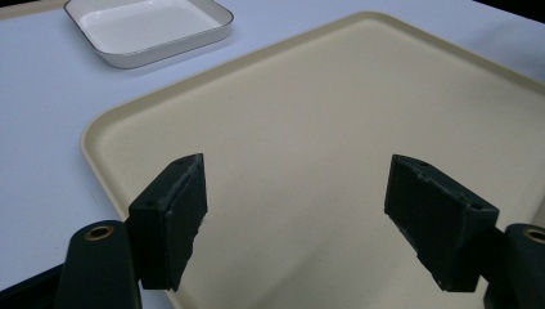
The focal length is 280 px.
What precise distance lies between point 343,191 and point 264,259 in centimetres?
7.5

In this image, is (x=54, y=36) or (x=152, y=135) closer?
(x=152, y=135)

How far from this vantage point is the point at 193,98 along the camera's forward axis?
0.837 ft

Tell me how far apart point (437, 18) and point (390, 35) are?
115 millimetres

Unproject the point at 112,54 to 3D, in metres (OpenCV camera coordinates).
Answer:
(-0.155, -0.097, 0.269)

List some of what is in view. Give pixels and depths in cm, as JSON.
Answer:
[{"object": "dish", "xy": [148, 30], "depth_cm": 34.0}, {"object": "tray", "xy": [309, 129], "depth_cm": 23.9}]

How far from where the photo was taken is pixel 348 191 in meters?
0.20

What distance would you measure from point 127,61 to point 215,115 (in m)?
0.12

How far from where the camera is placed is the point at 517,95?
0.29 meters

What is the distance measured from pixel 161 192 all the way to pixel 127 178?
143 millimetres

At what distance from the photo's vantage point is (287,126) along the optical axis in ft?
0.79

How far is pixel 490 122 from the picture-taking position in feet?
0.85

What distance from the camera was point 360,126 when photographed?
0.803 feet

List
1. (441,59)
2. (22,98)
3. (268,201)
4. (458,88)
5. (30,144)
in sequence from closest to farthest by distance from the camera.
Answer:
(268,201)
(30,144)
(22,98)
(458,88)
(441,59)

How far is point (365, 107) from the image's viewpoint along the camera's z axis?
26.2cm

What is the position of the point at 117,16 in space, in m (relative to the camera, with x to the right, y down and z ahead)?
(-0.199, -0.177, 0.354)

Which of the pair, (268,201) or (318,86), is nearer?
(268,201)

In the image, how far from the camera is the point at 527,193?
20.8 cm
